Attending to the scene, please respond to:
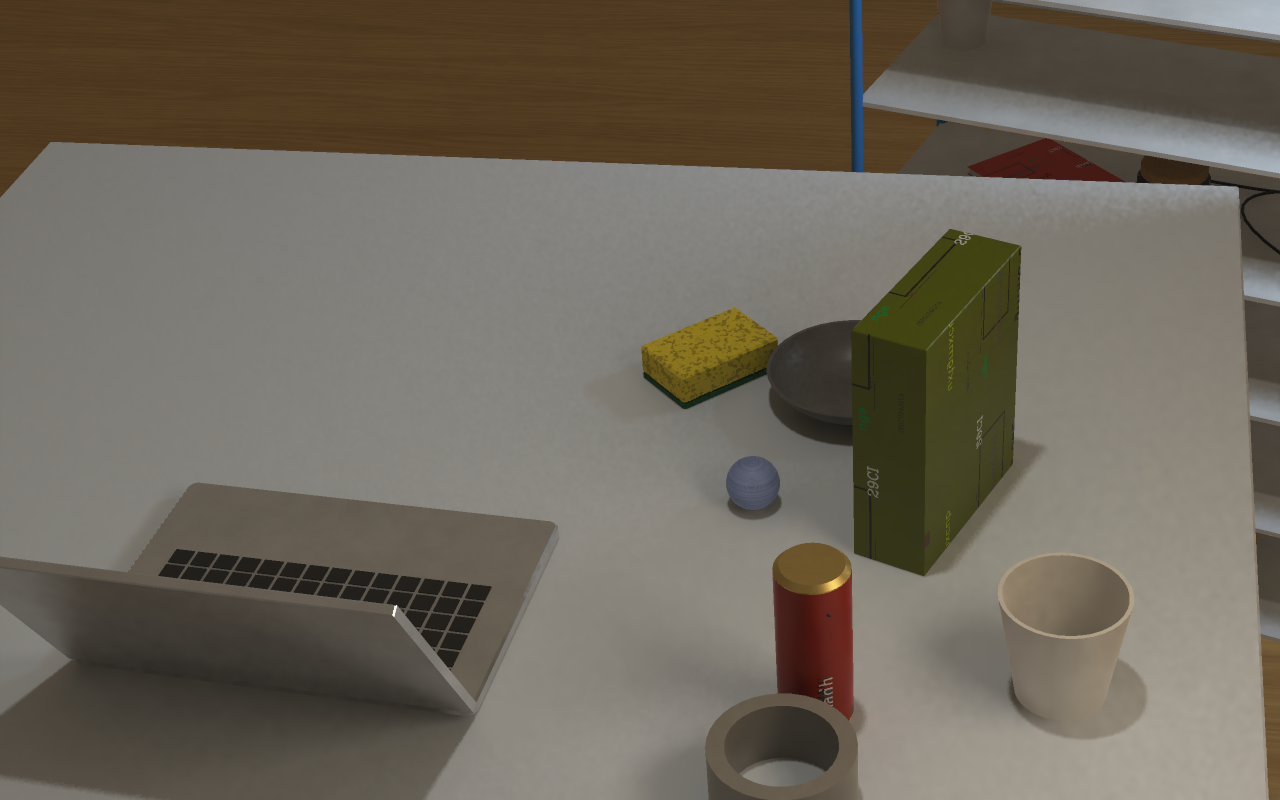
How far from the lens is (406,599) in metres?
1.606

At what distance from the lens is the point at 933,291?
1553mm

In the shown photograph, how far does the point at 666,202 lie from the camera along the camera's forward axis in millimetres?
2109

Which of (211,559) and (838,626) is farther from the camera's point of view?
(211,559)

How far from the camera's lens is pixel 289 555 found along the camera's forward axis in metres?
1.662

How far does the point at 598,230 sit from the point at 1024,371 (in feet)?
1.539

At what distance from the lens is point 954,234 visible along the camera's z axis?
1618 millimetres

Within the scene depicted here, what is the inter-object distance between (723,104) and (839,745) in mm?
2864

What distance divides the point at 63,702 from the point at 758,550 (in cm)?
53.3

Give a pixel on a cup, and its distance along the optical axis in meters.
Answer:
(1064,609), 1.499 meters

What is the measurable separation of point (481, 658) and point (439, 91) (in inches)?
112.75

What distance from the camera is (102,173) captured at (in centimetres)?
224.4

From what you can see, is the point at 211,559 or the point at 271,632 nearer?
the point at 271,632

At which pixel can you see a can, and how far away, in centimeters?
[814,624], 141.2 centimeters

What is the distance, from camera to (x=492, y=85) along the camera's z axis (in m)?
4.283

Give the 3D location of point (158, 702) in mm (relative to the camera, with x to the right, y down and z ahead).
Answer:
(-351, 221, 1548)

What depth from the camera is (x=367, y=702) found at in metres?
1.529

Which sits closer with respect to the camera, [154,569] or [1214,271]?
[154,569]

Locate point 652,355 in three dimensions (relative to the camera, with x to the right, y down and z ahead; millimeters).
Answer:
(11, -38, 1825)
